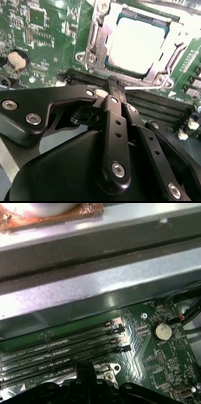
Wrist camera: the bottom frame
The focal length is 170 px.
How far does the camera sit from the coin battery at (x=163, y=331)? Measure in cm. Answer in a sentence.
The coin battery at (x=163, y=331) has a depth from the camera of 19.4 cm.
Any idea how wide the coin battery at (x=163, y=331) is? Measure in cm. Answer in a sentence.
The coin battery at (x=163, y=331) measures 2.3 cm across.
